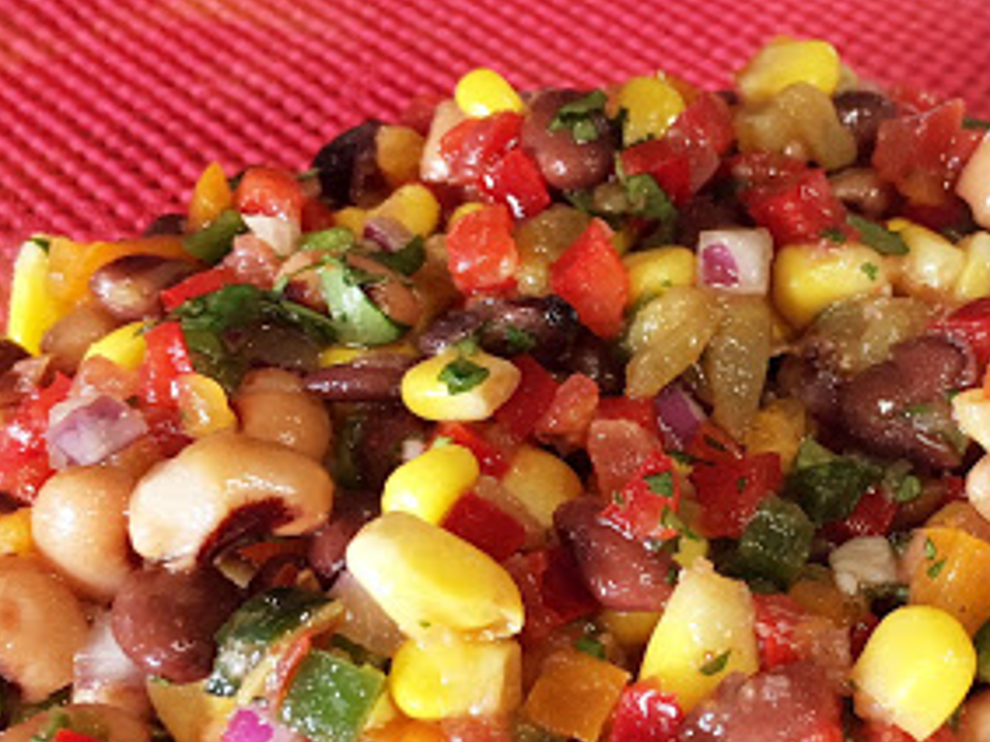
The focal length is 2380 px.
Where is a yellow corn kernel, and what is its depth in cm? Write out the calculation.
Position in the image: (432, 579)
Opposite edges: (351, 540), (519, 621)
Size in the image = sqrt((519 - 351)^2 + (621 - 540)^2) = 187 px
Physical size ≈ 1.2 cm
Depth = focal length * physical size / size in the image = 2380 * 1.2 / 187 = 15.3 cm
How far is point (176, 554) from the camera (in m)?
0.159
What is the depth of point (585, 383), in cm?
17.1
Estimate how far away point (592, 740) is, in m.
0.158
